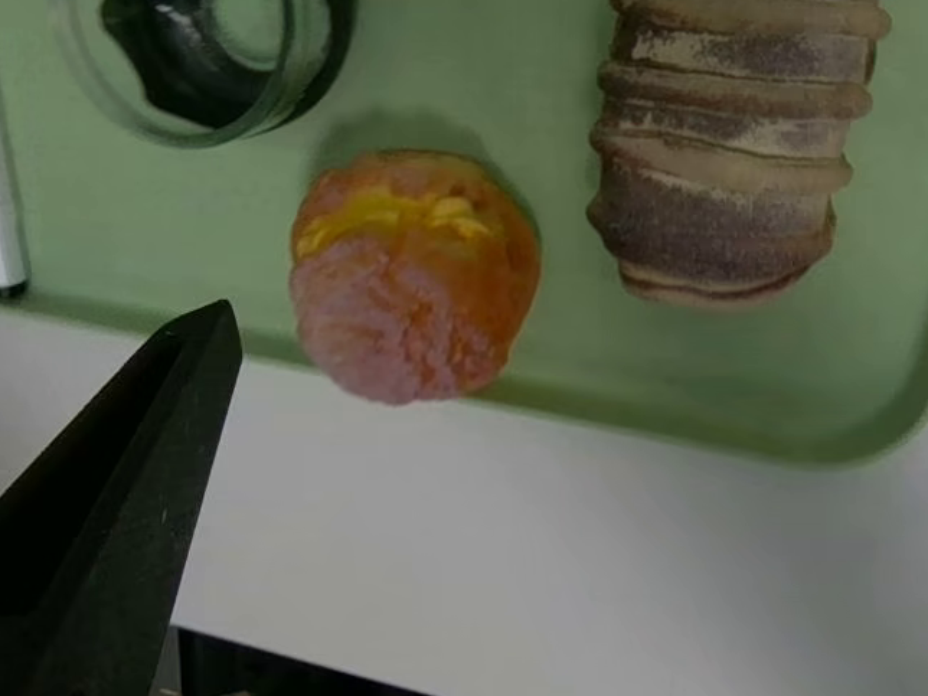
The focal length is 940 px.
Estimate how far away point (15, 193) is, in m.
0.347
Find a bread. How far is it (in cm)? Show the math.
Position in the image: (738, 67)
Edge pixels: (614, 38), (867, 90)
Apparent size = √((867 - 614)² + (90 - 38)²) = 258 px
Actual size ≈ 6.3 cm
Distance from the camera = focal length · actual size / apparent size = 940 · 6.3 / 258 = 23.0 cm
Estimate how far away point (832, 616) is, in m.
0.318
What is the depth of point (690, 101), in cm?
22.5
